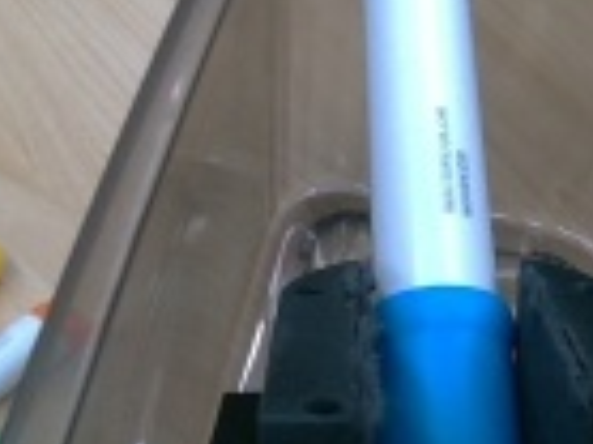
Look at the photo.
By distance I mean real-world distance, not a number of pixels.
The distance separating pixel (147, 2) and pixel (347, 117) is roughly 4.6 in.
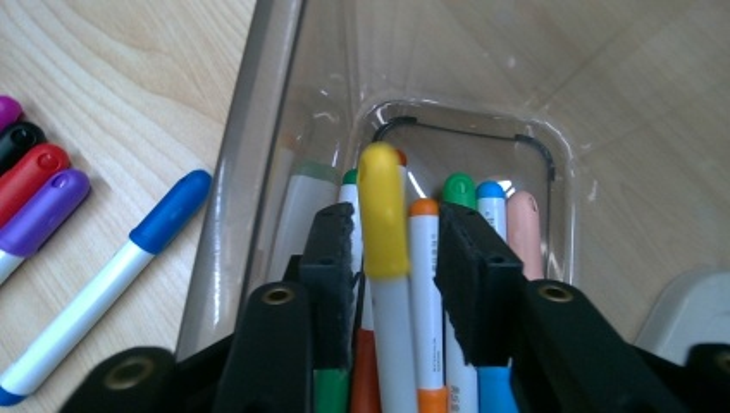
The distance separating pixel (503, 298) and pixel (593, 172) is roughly 7.1 in.
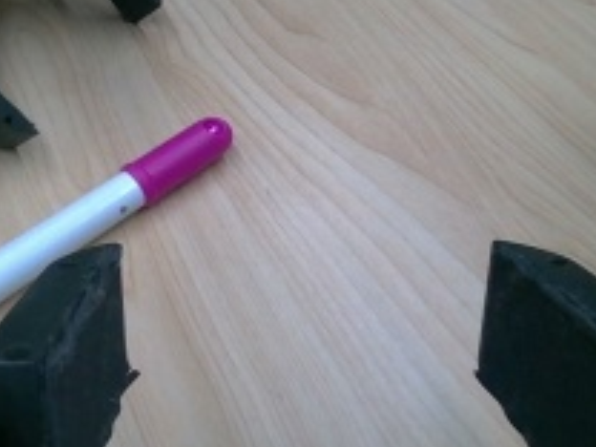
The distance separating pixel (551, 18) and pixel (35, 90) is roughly 10.3 in.
